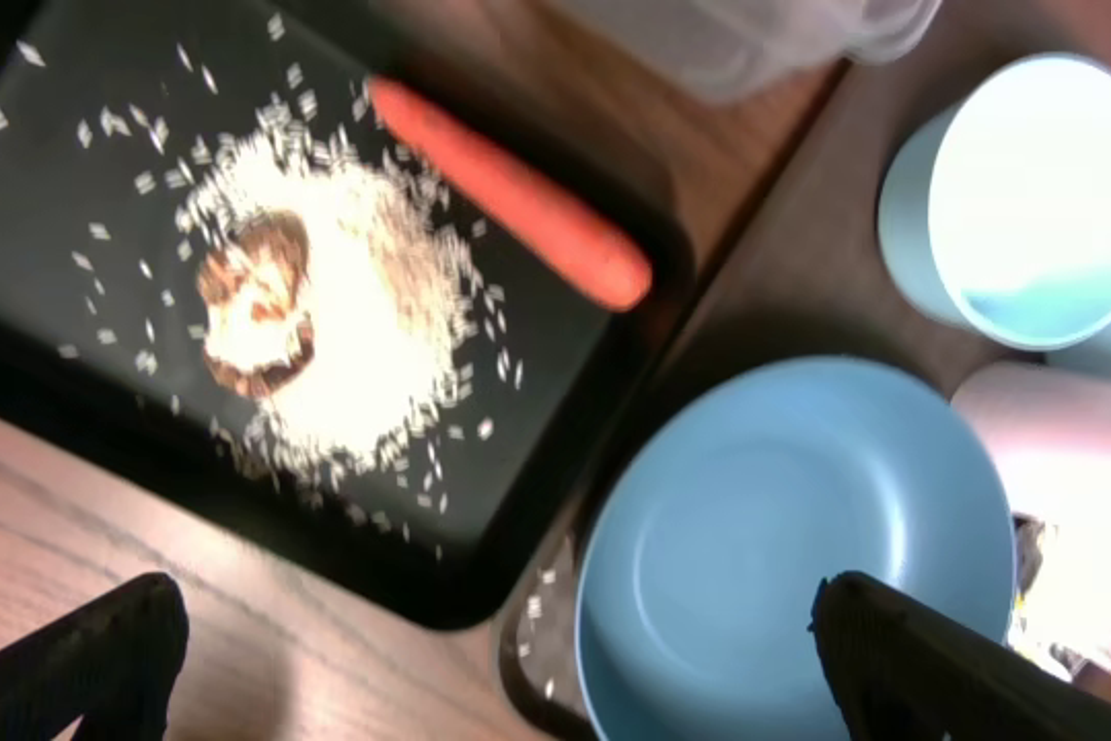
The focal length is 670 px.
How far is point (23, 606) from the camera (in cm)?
26.6
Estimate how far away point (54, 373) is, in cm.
25.6
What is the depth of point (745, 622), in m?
0.32
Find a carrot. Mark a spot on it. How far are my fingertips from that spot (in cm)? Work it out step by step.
Where the fingertips would meet: pixel (498, 608), depth: about 9.5 cm
Carrot: pixel (575, 239), depth: about 26.4 cm
Forward = object depth - fingertip depth = 26.4 - 9.5 = 16.9 cm
Right of the fingertips: about 2.9 cm
Down from the fingertips: about -8.6 cm
Distance = sqrt(forward^2 + right^2 + down^2) = sqrt(16.9^2 + 2.9^2 + (-8.6)^2) = 19.2 cm
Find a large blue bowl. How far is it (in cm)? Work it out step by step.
Position in the image: (813, 476)
Edge pixels: (589, 549), (1013, 549)
Size in the image = 1013 - 589 = 424 px
True size: about 18.8 cm
Depth = focal length * true size / size in the image = 670 * 18.8 / 424 = 29.7 cm
